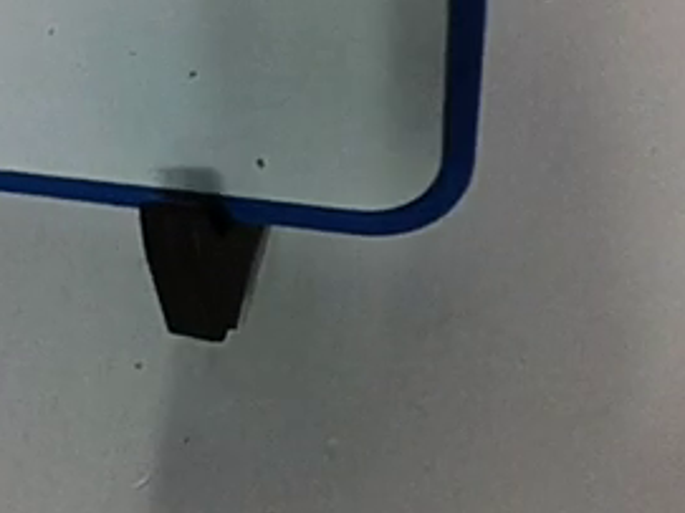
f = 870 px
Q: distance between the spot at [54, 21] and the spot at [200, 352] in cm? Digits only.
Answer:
7.7
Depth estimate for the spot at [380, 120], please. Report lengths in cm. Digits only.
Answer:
14.7
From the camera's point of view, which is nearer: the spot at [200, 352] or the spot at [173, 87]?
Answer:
spot at [173, 87]
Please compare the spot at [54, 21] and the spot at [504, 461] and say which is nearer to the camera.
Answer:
spot at [54, 21]
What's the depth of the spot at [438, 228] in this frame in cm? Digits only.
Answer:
18.5
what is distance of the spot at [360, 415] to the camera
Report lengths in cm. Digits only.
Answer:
17.7
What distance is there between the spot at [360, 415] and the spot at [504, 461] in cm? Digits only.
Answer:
3.1
